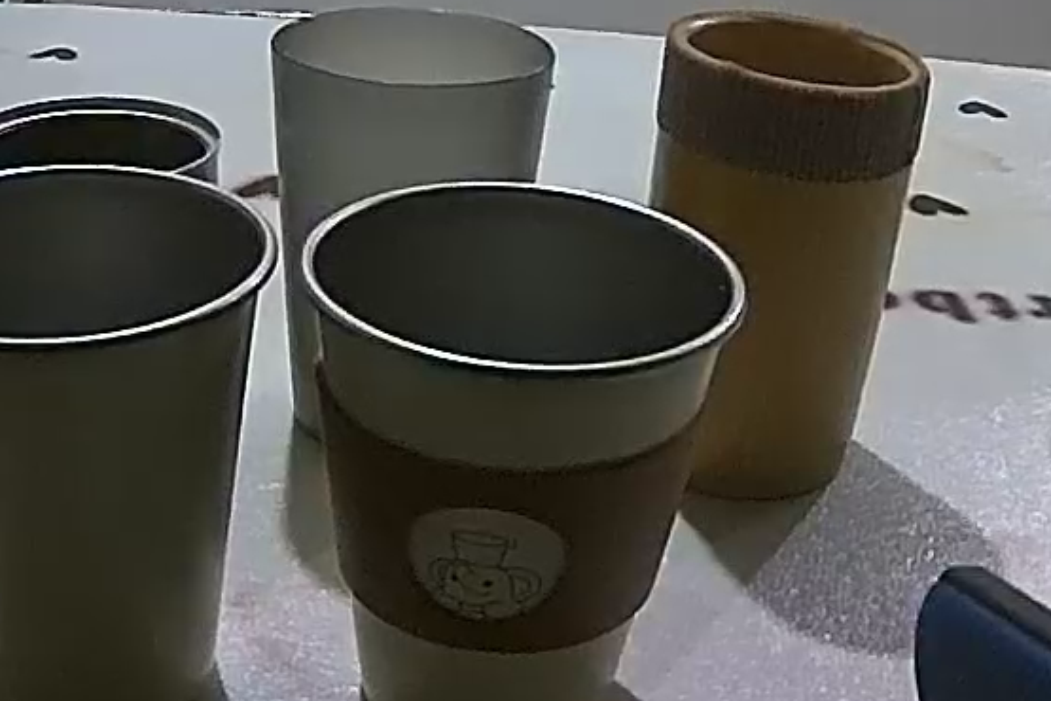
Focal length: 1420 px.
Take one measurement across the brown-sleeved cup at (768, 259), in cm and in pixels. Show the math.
True size ≈ 13.8 cm
Endpoints: (735, 496), (803, 20)
Size in pixels = √((803 - 735)² + (496 - 20)²) = 481 px
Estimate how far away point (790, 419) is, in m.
0.383
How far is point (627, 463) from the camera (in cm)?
25.3
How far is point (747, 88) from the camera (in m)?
0.348
